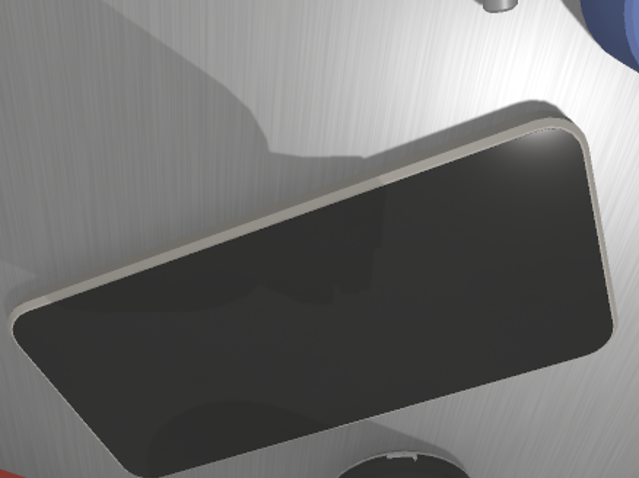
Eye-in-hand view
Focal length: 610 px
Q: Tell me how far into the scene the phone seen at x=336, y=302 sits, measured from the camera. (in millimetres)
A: ~162 millimetres.
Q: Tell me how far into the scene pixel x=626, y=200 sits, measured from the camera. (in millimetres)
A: ~157 millimetres.
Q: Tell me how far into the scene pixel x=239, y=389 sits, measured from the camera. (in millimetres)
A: ~177 millimetres.
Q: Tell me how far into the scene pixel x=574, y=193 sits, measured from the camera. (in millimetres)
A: ~146 millimetres.
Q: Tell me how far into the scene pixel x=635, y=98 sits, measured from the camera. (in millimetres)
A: ~143 millimetres.
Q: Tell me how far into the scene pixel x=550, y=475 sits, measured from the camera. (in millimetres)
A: ~211 millimetres.
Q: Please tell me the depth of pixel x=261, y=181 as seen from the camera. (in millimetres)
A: ~153 millimetres.
